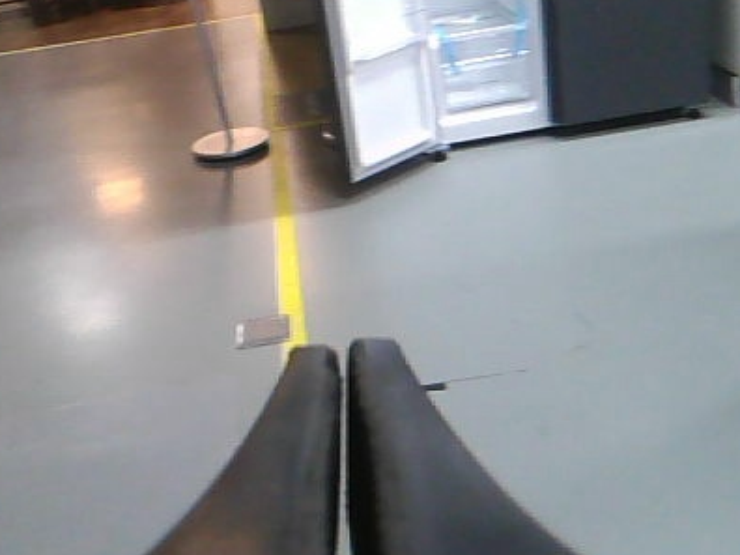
Q: How far back from the lens is point <212, 213>? Report lengths in centimetres. A rough figure will do. Digits only.
A: 269
Q: Which one is closer to the lens, point <27, 522> or point <696, 281>, in this image?
A: point <27, 522>
Q: Please report the distance between the lens and point <333, 170>. Report lengths in centimetres. A rough figure will do. Digits only.
A: 286
Q: Point <283, 537> or point <370, 55>, which one's closer?
A: point <283, 537>
Q: depth from camera for point <397, 258>
Report lengths in centimetres. A rough figure will do. Digits only.
A: 226
Q: Estimate, in the real 3D scene, the distance from point <397, 258> to point <283, 537>. Report lengths in centimetres. A rough figure will do. Digits only.
A: 218
